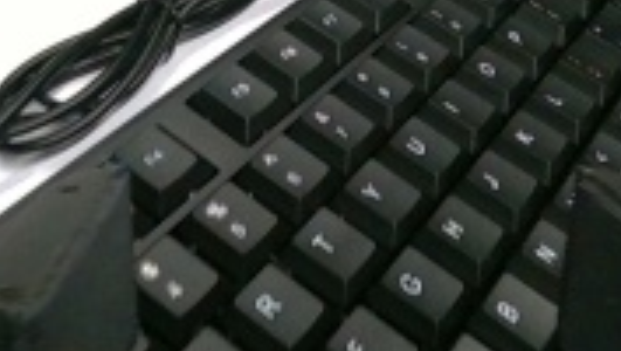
camera to the letter keys at (419, 156) distance pls
A rough figure will do. Don't use digits.
Answer: eighteen centimetres
How far does the spot at pixel (278, 50) lie from the point of view of this shot? A rough figure will do. Don't use digits.
Answer: nineteen centimetres
What's the distance to the spot at pixel (254, 314) from the camera position? A rough figure will do. Don't use digits.
Answer: fifteen centimetres
The spot at pixel (454, 75) and the letter keys at (419, 156): distance? A rough figure will do. Don't use digits.
Answer: four centimetres
please estimate depth for the spot at pixel (454, 75)
A rough figure will do. Don't use digits.
Answer: twenty-one centimetres
I need to know which of the spot at pixel (440, 100) and the spot at pixel (370, 205) is farther from the camera.
Answer: the spot at pixel (440, 100)
Work out how far the spot at pixel (194, 247) is from the camera's viewpoint. A rough figure will do. Don't use digits.
Answer: sixteen centimetres
